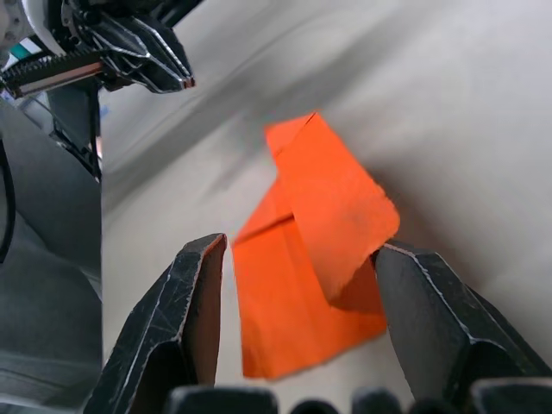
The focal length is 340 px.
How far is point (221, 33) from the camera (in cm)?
36.5
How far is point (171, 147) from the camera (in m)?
0.283
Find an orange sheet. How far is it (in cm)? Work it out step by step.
Position in the image: (309, 297)
Edges: (298, 369), (329, 128)
Size in pixels = √((329 − 298)² + (369 − 128)²) = 243 px
Actual size ≈ 9.6 cm
Distance = focal length × actual size / size in pixels = 340 × 9.6 / 243 = 13.4 cm
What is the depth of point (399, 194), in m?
0.140
